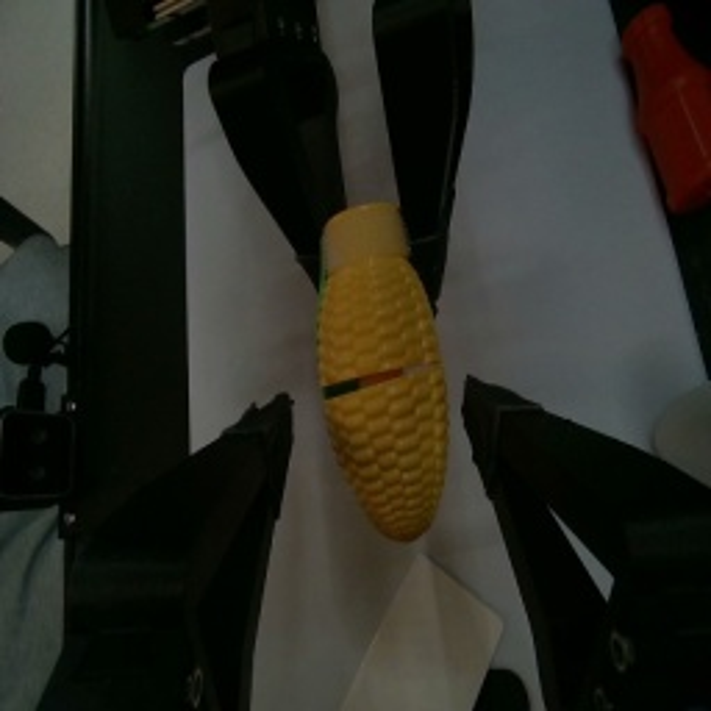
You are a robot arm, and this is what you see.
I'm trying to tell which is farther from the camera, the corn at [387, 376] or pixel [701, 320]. Pixel [701, 320] is further away.
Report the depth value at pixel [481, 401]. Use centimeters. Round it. It's 13 centimeters away.
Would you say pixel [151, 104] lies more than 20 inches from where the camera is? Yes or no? No
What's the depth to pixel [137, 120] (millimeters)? About 372 millimeters from the camera.
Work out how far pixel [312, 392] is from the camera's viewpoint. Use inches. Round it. The camera is 10 inches from pixel [312, 392].
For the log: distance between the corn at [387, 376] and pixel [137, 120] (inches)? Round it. Approximately 14 inches.
